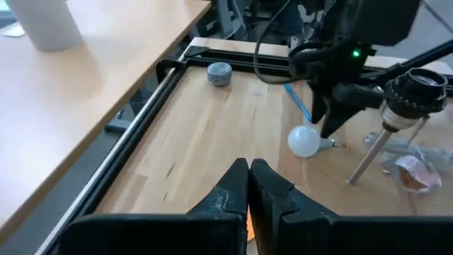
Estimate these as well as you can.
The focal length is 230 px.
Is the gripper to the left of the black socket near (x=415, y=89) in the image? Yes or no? Yes.
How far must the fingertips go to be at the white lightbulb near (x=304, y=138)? Approx. 33 cm.
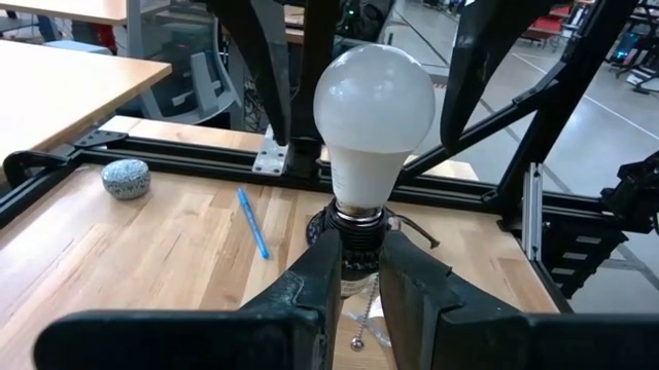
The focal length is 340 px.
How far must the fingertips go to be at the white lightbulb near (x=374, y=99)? Approx. 7 cm.
